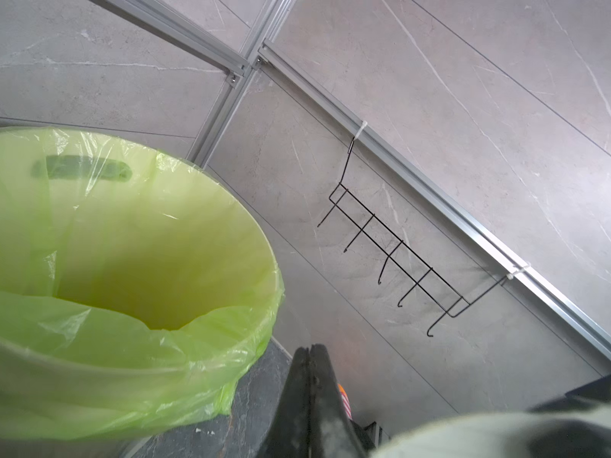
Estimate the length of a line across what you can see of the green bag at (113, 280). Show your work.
Physical size ≈ 26.4 cm
Endpoints: (113, 137), (113, 437)
Size in the image = 437 - 137 = 300 px
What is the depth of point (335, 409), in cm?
6.7
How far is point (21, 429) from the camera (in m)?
0.145
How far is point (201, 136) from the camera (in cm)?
59.8
